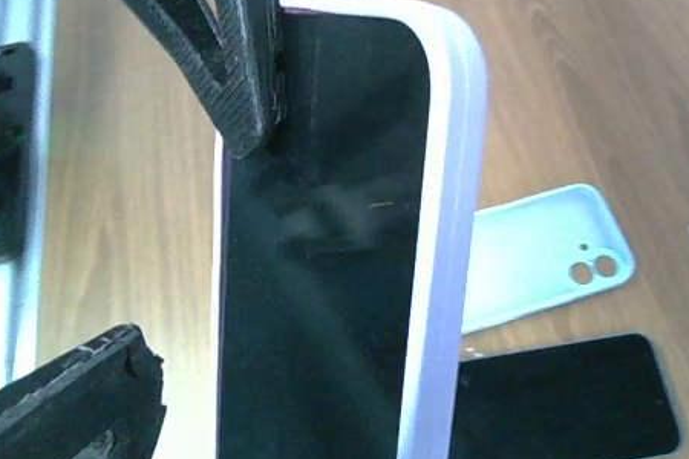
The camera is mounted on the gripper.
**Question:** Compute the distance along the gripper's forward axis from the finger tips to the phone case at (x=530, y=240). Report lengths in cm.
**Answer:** Approx. 26.9 cm.

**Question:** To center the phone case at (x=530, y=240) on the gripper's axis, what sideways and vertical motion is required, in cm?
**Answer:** You'd move 6.4 cm right and 16.4 cm down.

